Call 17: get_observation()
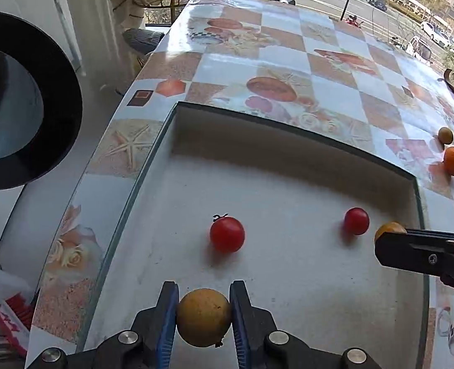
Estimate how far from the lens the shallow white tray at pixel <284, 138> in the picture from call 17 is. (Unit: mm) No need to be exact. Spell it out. One hundred ninety-two millimetres.
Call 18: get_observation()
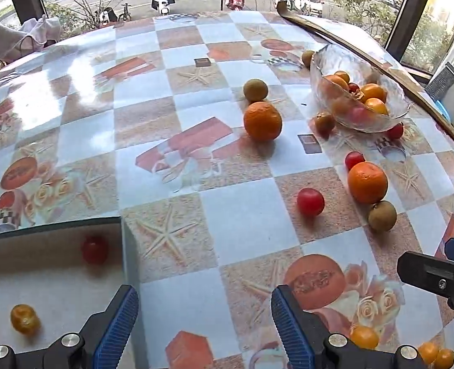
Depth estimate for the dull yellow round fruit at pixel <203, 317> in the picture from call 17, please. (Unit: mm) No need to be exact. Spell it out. Ninety-five millimetres.
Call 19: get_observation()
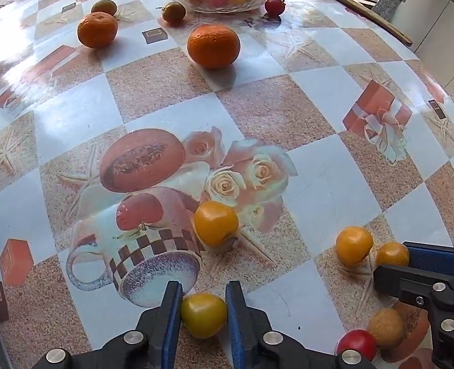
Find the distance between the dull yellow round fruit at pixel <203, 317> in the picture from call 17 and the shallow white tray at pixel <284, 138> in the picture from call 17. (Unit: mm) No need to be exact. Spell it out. One hundred forty-three millimetres.
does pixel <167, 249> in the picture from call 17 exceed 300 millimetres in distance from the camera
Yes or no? No.
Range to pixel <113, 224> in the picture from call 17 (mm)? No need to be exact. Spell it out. One hundred sixty-seven millimetres.
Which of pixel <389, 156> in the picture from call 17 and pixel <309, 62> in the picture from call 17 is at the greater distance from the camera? Pixel <309, 62> in the picture from call 17.
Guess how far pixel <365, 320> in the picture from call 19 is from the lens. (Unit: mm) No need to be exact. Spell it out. One hundred twenty-two millimetres.
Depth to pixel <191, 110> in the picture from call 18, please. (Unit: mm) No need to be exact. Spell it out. Two hundred fifty-nine millimetres.
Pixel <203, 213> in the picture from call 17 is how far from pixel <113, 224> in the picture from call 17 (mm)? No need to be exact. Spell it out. Sixty-five millimetres.
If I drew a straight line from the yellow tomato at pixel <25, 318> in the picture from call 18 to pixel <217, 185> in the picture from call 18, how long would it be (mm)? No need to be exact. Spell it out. One hundred eighty-three millimetres.
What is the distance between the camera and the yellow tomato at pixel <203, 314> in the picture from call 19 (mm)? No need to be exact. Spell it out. One hundred one millimetres.
